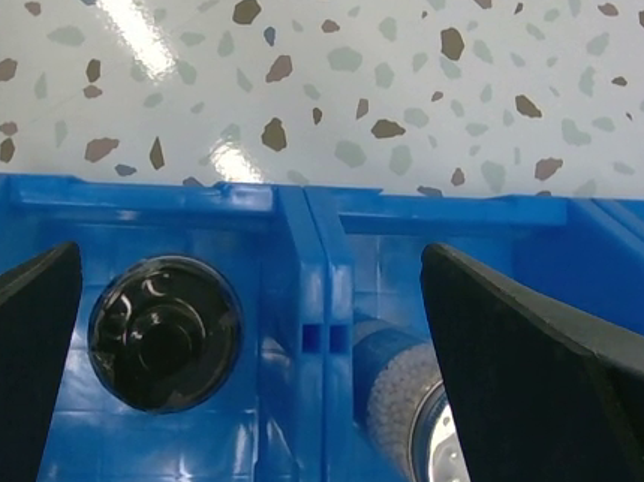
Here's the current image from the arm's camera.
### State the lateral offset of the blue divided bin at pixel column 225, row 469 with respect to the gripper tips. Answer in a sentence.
Seen from the wrist camera, the blue divided bin at pixel column 225, row 469 is offset from the fingertips by 0.6 inches left.

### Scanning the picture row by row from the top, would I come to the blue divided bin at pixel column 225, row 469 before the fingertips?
No.

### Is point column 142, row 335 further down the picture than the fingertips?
Yes.

